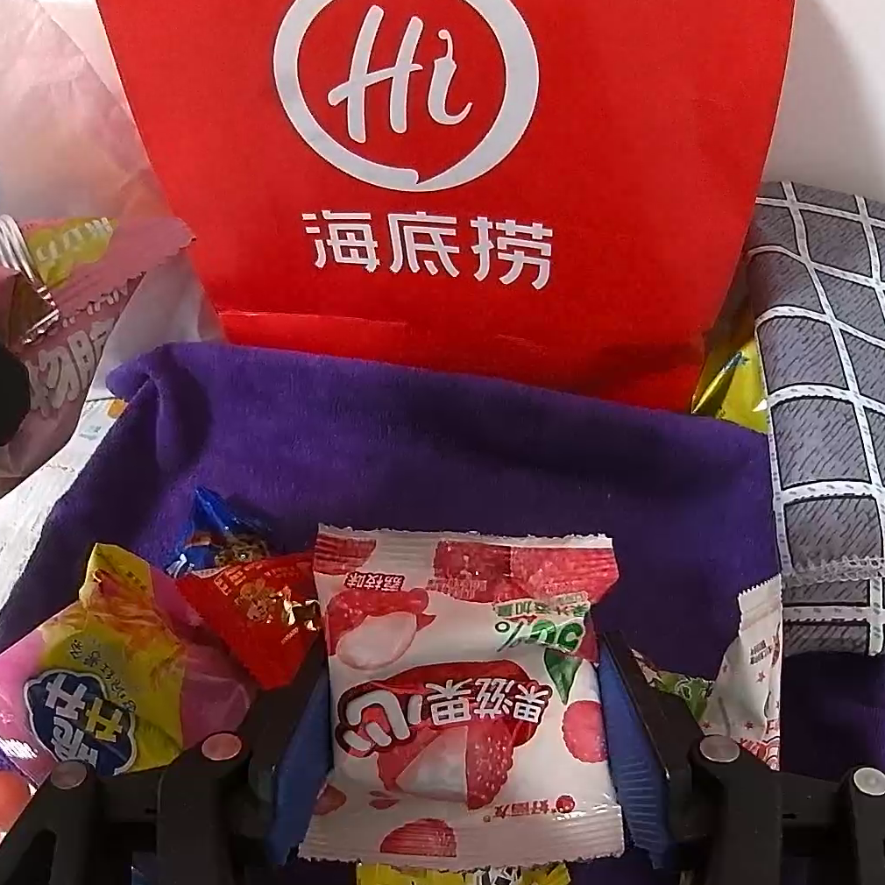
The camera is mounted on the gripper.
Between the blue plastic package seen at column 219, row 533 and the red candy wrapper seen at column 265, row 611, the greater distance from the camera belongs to the blue plastic package.
